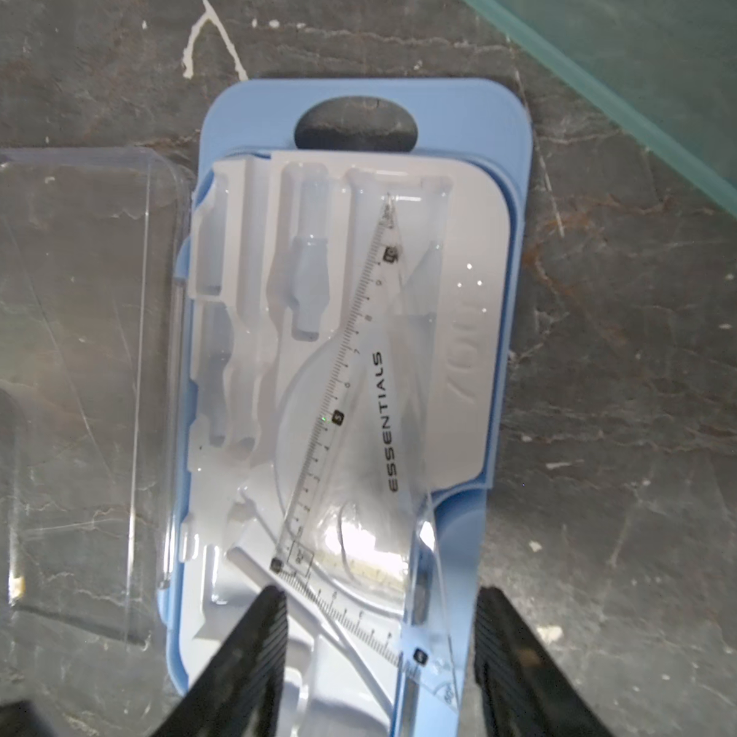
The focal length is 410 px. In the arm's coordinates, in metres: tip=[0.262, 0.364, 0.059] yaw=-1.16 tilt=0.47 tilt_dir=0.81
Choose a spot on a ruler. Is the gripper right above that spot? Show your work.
Ruler: pixel (389, 625)
Spot straight below the gripper: (407, 547)
Offset right in the picture ≈ -0.006 m
Offset up in the picture ≈ -0.024 m
Picture right, in the arm's axes = (cos(yaw), sin(yaw)) = (cos(-1.16), sin(-1.16)) = (0.399, -0.917)
Picture up, in the arm's axes = (-sin(yaw), cos(yaw)) = (0.917, 0.399)
Move = offset right * picture right + offset up * picture up = -0.006 * (0.399, -0.917) + (-0.024) * (0.917, 0.399) = (-0.024, -0.004) m
Target = tip + move = (0.262, 0.364) + (-0.024, -0.004) = (0.238, 0.360) m
Length of the move = sqrt((-0.024)^2 + (-0.004)^2) = 0.024 m
Lined up (within 0.02 m)? 0.024 >= 0.02, so no
